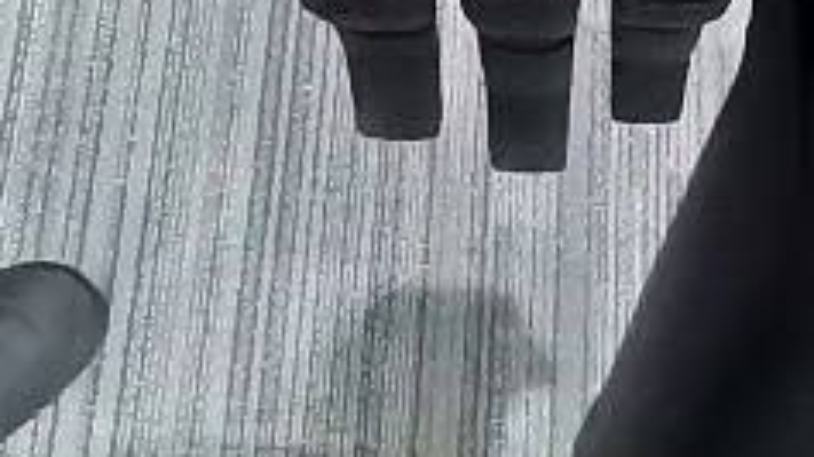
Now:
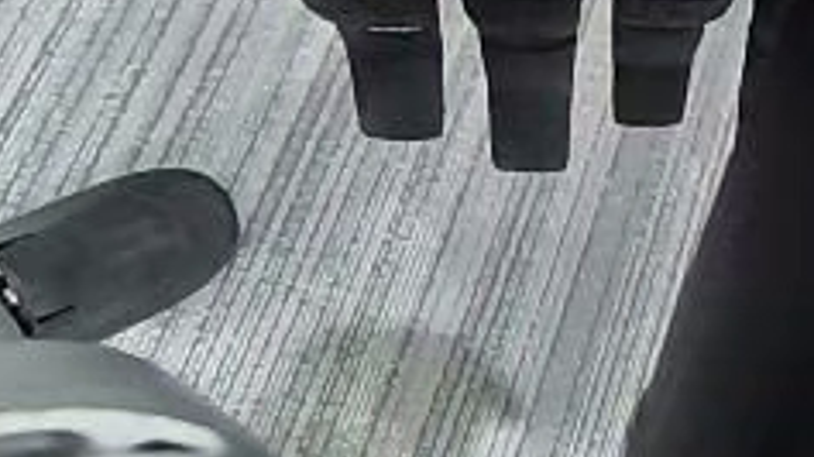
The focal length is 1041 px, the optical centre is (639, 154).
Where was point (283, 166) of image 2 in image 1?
[245, 329]
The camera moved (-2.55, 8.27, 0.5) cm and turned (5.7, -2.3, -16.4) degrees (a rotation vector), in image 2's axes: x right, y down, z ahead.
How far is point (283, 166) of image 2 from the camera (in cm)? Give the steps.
Match in image 1: (245, 329)
Lens distortion: small
Without the rotation = (245, 329) rotated by (-5.7, 2.3, 16.4) degrees = (238, 319)
Disparity in y = 319 - 166 = 153 px
Pixels from centre = 319 - 154 = 165 px
Depth = (focal length * move down - pixels from centre * move ahead) / disparity = (1041 * 8.27 - 165 * 0.5) / 153 = (8609.07 - 82.5) / 153 = 8526.57 / 153 = 55.7 cm
